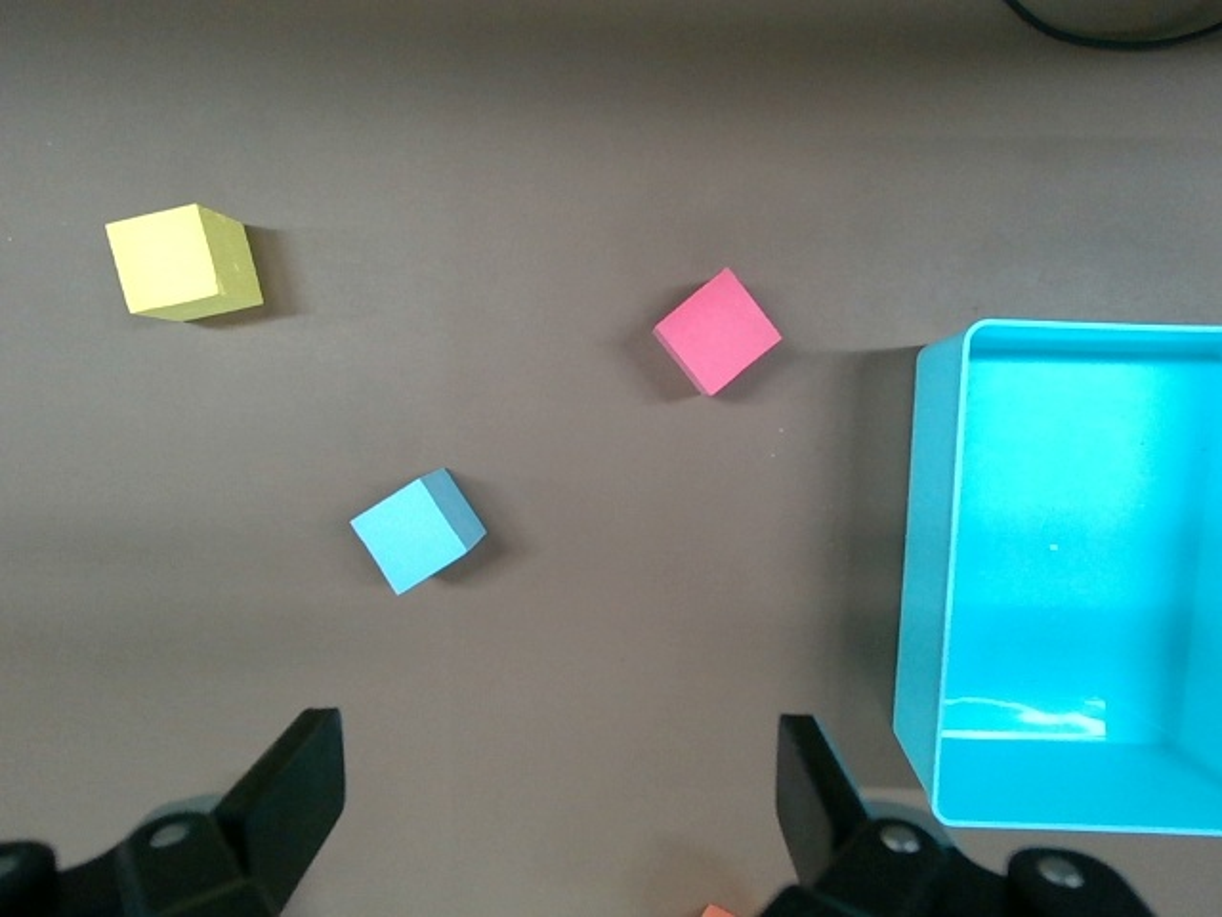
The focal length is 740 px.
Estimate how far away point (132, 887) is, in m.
0.095
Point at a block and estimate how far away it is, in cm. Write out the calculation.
Position in the image: (184, 262)
Endpoints: (172, 208), (196, 318)
Apparent span = √((196 - 172)² + (318 - 208)²) = 113 px
Actual span ≈ 7.3 cm
Distance = focal length · actual span / apparent span = 740 · 7.3 / 113 = 47.8 cm
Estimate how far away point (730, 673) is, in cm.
56.6
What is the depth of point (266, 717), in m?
0.576
